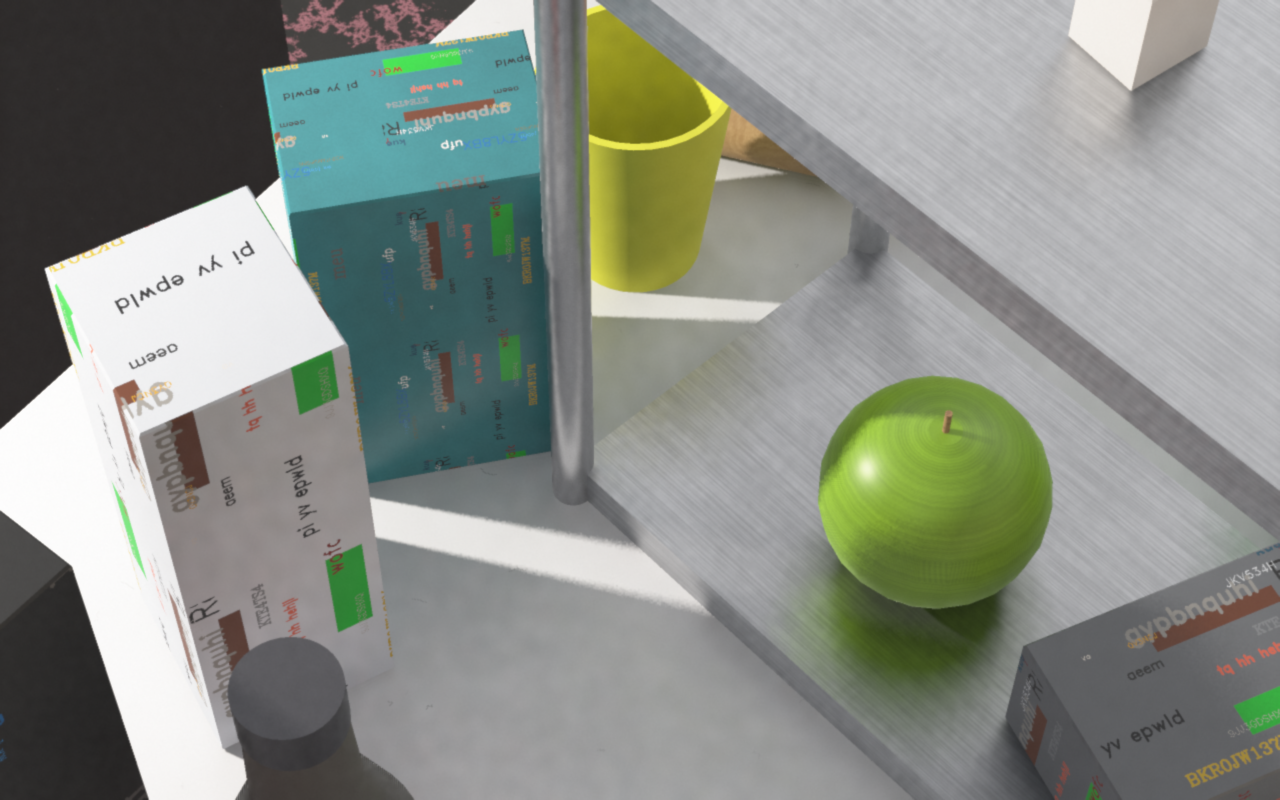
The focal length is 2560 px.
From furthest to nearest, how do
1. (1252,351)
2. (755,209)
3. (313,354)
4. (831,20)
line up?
(755,209) > (313,354) > (831,20) > (1252,351)

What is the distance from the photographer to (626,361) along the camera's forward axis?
1.00m

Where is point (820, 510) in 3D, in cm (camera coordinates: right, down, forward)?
(6.3, 3.9, 90.1)

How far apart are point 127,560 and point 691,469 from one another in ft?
0.69

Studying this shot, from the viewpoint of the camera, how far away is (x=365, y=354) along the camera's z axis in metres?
0.90

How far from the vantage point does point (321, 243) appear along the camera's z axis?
0.85m

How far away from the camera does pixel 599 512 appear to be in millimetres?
962

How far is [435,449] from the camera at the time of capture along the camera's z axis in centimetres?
95.9

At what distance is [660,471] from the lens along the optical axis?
95.1 cm

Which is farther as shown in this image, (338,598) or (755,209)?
(755,209)

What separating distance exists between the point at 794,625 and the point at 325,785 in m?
0.28

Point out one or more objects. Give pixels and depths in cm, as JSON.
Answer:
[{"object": "box", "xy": [228, 443], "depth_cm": 77.0}]

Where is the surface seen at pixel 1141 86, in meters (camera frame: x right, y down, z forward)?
(0.137, -0.085, 0.698)

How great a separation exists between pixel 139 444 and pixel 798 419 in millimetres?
298

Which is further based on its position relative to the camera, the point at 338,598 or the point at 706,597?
the point at 706,597

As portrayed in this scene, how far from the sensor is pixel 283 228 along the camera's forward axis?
104.1 cm

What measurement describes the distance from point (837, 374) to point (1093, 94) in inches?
11.59

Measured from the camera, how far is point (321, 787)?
67.1cm
